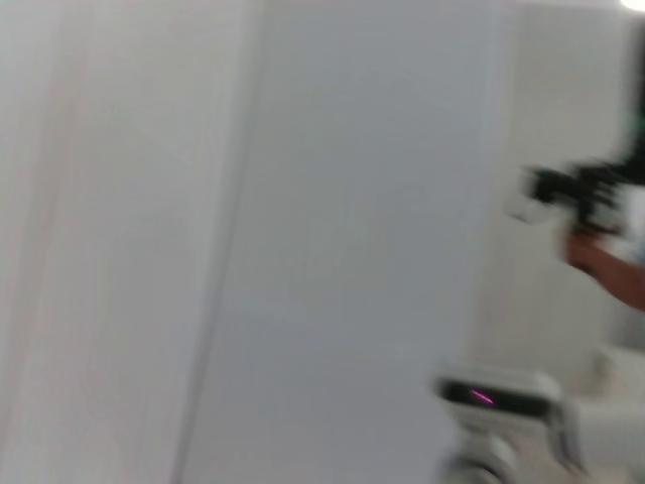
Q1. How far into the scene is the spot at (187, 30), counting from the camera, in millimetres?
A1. About 823 millimetres.

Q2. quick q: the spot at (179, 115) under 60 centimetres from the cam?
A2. no

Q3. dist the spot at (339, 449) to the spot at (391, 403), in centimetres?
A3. They're about 9.6 centimetres apart.

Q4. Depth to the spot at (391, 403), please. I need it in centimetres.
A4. Estimated at 86.0 centimetres.

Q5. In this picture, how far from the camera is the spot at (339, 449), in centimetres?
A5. Approximately 85.7 centimetres.

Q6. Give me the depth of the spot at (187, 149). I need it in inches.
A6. Depth: 33.6 inches.

